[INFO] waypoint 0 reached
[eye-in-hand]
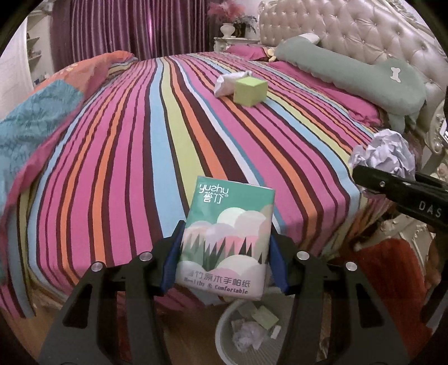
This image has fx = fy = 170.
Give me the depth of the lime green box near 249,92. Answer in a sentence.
It's 32.8 cm away.
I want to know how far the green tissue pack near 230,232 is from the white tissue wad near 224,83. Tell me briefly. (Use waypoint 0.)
About 37.0 cm.
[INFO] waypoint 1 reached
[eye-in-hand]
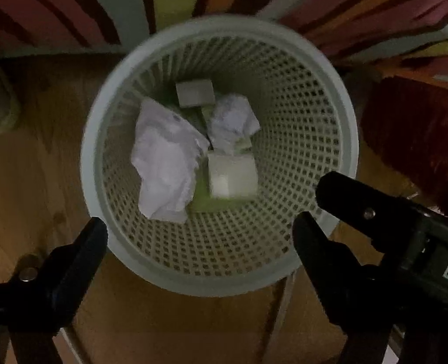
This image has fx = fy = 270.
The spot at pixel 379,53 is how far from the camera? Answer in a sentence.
The camera is 24.5 cm from the spot at pixel 379,53.
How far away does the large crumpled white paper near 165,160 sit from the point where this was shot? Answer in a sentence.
The depth is 25.6 cm.
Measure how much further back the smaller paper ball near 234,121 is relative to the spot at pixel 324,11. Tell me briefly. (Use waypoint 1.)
Approximately 15.7 cm.
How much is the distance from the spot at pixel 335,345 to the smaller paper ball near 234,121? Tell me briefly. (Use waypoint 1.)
roughly 84.4 cm
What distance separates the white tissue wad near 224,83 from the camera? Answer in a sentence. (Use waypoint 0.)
The white tissue wad near 224,83 sits about 35.5 cm away.
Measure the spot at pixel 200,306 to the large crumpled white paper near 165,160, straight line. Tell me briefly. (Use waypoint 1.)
38.4 cm or so.
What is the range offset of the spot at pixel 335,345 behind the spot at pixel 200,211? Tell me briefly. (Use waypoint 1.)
Looks like 37.5 cm.
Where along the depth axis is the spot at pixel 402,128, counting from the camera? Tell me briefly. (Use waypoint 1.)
Somewhere near 27.0 cm.
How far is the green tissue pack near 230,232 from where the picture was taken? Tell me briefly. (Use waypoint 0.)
Roughly 8.9 cm.
